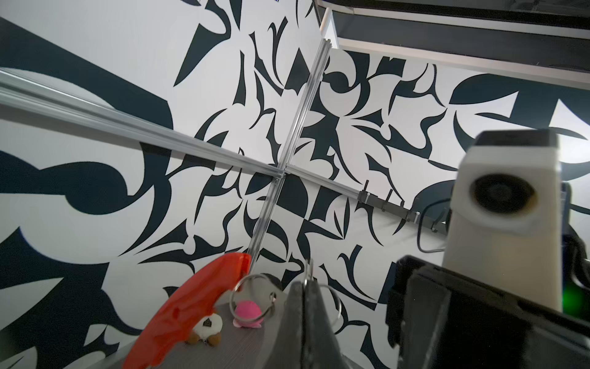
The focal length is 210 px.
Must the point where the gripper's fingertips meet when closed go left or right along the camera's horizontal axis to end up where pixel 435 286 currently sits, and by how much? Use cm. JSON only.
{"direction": "right", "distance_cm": 7.2}

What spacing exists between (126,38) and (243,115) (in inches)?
10.88

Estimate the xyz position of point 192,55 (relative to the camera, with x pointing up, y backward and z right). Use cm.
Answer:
(20.7, -37.6, -20.1)

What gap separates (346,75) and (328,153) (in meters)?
0.293

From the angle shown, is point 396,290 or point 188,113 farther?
point 188,113

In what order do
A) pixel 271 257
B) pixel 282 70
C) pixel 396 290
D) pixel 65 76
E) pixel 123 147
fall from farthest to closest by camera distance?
pixel 271 257 → pixel 282 70 → pixel 123 147 → pixel 65 76 → pixel 396 290

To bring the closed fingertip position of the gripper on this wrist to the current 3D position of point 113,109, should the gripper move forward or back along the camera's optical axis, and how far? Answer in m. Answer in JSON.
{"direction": "forward", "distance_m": 0.193}

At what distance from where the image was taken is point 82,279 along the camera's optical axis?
33.7 centimetres

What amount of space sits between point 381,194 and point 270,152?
0.412 metres

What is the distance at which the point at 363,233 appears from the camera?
71.6cm

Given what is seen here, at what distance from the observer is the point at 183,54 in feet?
1.187

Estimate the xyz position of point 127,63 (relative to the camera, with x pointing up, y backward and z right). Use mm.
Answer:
(153, -298, -254)

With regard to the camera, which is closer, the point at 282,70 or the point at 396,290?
the point at 396,290

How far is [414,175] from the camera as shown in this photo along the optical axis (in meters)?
0.690

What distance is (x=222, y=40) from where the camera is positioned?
1.375 ft

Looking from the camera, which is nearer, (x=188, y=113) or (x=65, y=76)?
(x=65, y=76)

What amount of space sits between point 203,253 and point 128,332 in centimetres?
20.2

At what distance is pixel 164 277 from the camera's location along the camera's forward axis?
1.594 ft

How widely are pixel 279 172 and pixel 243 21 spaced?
0.459 metres

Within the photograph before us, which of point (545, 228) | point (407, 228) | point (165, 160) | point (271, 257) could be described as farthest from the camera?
point (271, 257)

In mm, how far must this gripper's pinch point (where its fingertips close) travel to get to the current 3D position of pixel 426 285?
70

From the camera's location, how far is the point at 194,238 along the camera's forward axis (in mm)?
537

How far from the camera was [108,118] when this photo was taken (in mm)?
277

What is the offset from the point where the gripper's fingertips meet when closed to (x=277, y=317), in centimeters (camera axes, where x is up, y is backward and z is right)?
(-37.2, -56.7, -8.1)

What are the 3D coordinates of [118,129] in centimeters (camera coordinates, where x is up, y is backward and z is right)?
(6.2, -29.0, -26.1)

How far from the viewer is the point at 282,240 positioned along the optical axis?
31.69 inches

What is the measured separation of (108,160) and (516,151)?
0.455m
